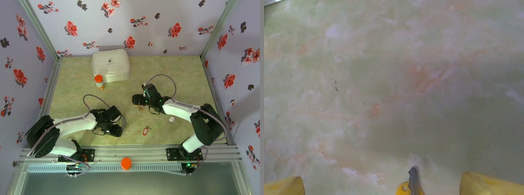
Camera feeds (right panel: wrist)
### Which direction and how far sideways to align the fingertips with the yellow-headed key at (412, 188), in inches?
Something like 1.0 inches to the right.

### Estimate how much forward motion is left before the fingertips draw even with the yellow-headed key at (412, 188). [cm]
About 4.4 centimetres along the axis.

